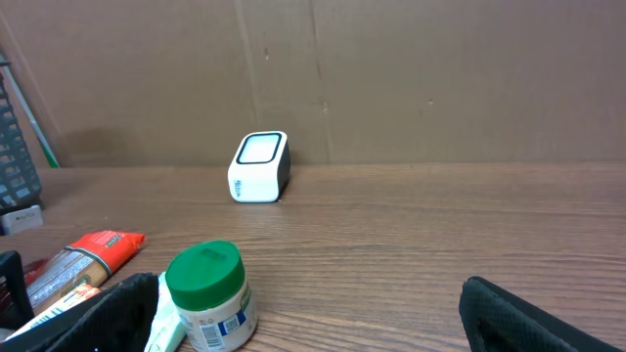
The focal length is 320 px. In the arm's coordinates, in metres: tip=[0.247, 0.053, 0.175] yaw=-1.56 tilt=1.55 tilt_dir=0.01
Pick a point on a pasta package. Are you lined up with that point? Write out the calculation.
Pasta package: pixel (92, 258)
Where the gripper would land if lowered straight down: below the image
Gap right in the image ≈ -0.299 m
Gap up in the image ≈ 0.239 m
Image right, in the arm's axes = (cos(yaw), sin(yaw)) = (cos(-1.56), sin(-1.56)) = (0.011, -1.000)
Image up, in the arm's axes = (-sin(yaw), cos(yaw)) = (1.000, 0.011)
Move = gap right · image right + gap up · image up = -0.299 · (0.011, -1.000) + 0.239 · (1.000, 0.011) = (0.236, 0.302) m
Target = tip + move = (0.247, 0.053) + (0.236, 0.302) = (0.483, 0.355) m
Distance to move = √(0.236² + 0.302²) = 0.383 m
Lined up (within 0.02 m)? 0.383 ≥ 0.02, so no
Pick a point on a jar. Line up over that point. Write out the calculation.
Jar: pixel (205, 275)
Where the gripper would land if lowered straight down: below the image
Gap right in the image ≈ -0.104 m
Gap up in the image ≈ 0.133 m
Image right, in the arm's axes = (cos(yaw), sin(yaw)) = (cos(-1.56), sin(-1.56)) = (0.011, -1.000)
Image up, in the arm's axes = (-sin(yaw), cos(yaw)) = (1.000, 0.011)
Move = gap right · image right + gap up · image up = -0.104 · (0.011, -1.000) + 0.133 · (1.000, 0.011) = (0.132, 0.105) m
Target = tip + move = (0.247, 0.053) + (0.132, 0.105) = (0.379, 0.158) m
Distance to move = √(0.132² + 0.105²) = 0.169 m
Already lined up (within 0.02 m)? 0.169 ≥ 0.02, so no
